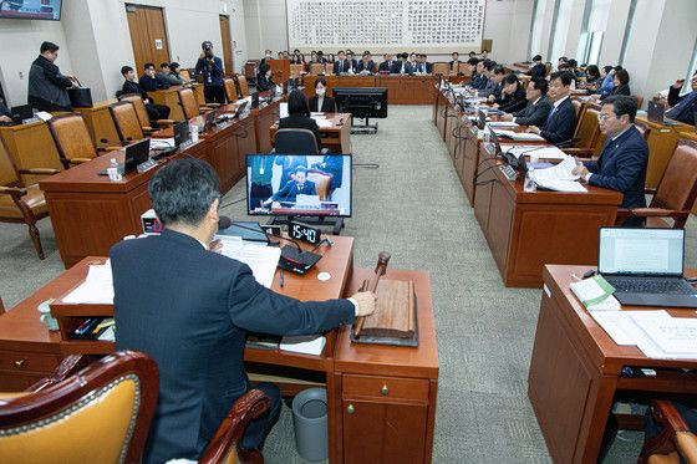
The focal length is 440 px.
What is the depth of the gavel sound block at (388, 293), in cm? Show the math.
Edges: (384, 252), (384, 345)
True size ≈ 31.6 cm
Size in pixels = 345 - 252 = 93 px
Depth = focal length × true size / size in pixels = 440 × 31.6 / 93 = 149.5 cm
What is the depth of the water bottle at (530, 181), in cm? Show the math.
Edges: (529, 169), (529, 192)
True size ≈ 13.7 cm
Size in pixels = 192 - 169 = 23 px
Depth = focal length × true size / size in pixels = 440 × 13.7 / 23 = 262.1 cm
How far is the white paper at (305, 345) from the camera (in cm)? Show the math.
Edges: (279, 345), (325, 345)
True size ≈ 15.2 cm
Size in pixels = 325 - 279 = 46 px
Depth = focal length × true size / size in pixels = 440 × 15.2 / 46 = 145.4 cm
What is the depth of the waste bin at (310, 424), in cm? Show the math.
Edges: (308, 387), (313, 461)
True size ≈ 28.8 cm
Size in pixels = √((313 - 308)² + (461 - 387)²) = 74 px
Depth = focal length × true size / size in pixels = 440 × 28.8 / 74 = 171.2 cm
